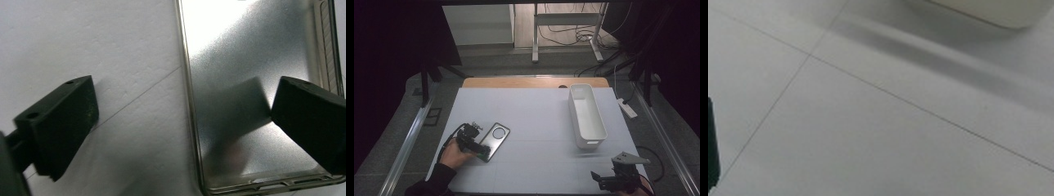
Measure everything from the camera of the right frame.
The camera sees the spot at pixel 772,145 at a depth of 6.6 inches.
The spot at pixel 946,113 sits 6.8 inches from the camera.
By my estimate, the spot at pixel 860,126 is 6.7 inches from the camera.
The estimated depth of the worktop at 852,141 from the camera is 6.6 inches.
